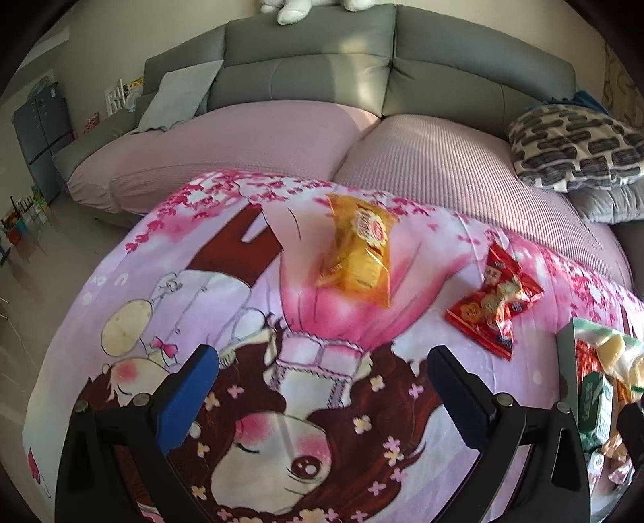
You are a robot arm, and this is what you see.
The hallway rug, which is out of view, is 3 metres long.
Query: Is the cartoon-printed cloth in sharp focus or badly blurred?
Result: Fairly sharp focus
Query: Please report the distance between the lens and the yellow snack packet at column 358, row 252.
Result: 0.181 m
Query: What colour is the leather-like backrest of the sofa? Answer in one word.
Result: Grey
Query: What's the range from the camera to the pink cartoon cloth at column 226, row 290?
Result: 0.200 m
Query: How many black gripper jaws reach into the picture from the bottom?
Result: Two
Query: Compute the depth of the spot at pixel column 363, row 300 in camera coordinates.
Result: 0.202 m
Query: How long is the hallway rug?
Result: 3 metres
